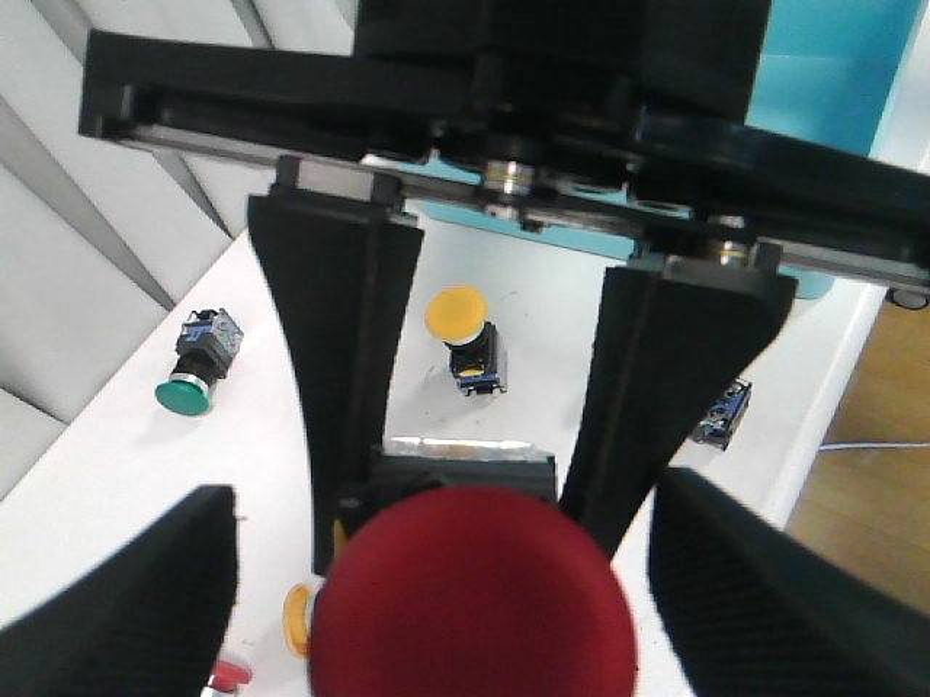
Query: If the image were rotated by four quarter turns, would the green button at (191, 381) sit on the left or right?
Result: left
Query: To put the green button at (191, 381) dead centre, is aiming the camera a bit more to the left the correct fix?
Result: yes
